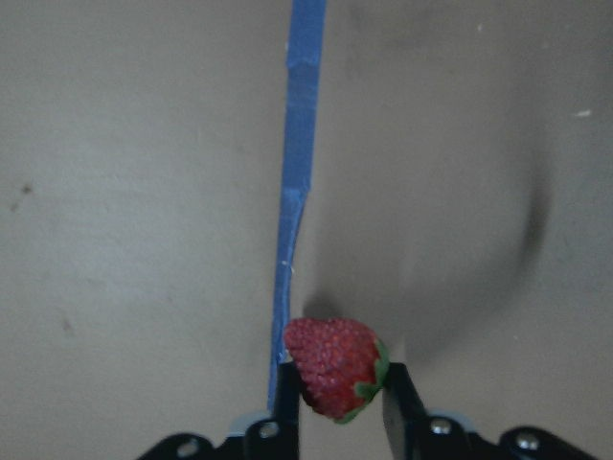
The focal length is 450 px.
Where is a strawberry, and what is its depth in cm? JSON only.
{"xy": [339, 355], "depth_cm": 13.9}
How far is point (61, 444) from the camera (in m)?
0.186
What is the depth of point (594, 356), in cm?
16.8
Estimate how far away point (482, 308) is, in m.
0.164
